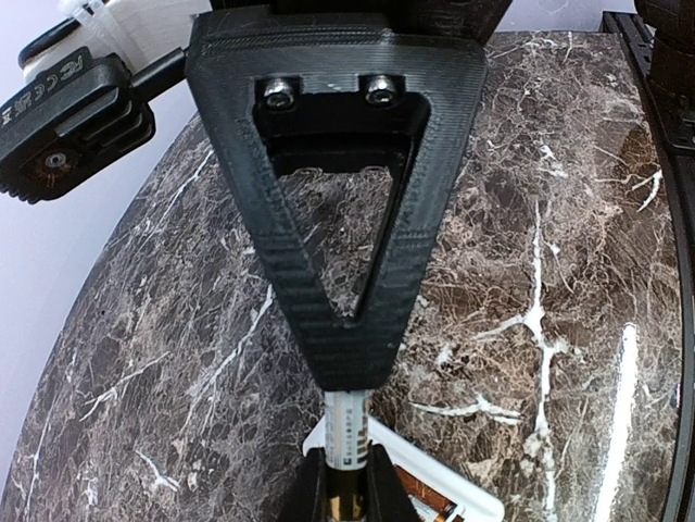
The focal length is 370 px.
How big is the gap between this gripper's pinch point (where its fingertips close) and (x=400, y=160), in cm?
8.4

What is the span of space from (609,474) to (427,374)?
5.50 inches

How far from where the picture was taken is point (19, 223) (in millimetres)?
414

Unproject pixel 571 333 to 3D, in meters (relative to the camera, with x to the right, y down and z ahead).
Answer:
(0.153, 0.046, 0.209)

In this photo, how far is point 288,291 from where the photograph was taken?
0.242 ft

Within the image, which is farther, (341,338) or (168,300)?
(168,300)

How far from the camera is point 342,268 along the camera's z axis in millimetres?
311

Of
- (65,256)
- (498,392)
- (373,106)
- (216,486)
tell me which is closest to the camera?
(373,106)

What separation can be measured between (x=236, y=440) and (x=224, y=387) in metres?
0.049

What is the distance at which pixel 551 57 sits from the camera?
0.353m

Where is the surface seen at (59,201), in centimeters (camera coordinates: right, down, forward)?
(-44.1, -9.6, 47.0)

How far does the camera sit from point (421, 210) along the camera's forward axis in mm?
73

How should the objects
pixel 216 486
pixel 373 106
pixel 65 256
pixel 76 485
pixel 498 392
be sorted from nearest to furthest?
pixel 373 106
pixel 498 392
pixel 216 486
pixel 76 485
pixel 65 256

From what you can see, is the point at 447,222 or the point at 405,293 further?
the point at 447,222

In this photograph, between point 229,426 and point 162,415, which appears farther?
point 162,415

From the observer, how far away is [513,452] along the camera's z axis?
188 millimetres

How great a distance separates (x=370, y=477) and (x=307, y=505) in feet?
0.054

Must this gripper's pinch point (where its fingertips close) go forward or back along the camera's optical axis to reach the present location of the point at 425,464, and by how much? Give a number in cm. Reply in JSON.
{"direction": "forward", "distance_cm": 9.9}

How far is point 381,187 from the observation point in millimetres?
342

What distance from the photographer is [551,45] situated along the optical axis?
1.196 ft

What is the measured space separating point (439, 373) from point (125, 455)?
307 mm

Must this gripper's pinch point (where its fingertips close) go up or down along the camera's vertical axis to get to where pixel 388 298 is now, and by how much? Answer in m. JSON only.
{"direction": "up", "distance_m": 0.047}

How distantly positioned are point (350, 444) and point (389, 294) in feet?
0.118

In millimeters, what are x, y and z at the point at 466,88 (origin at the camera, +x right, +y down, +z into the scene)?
(27, -36, 69)

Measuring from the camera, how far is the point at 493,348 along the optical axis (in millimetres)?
228

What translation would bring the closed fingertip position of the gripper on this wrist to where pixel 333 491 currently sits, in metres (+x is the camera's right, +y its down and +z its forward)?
(-0.004, 0.001, -0.014)

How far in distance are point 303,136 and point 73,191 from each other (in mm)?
581
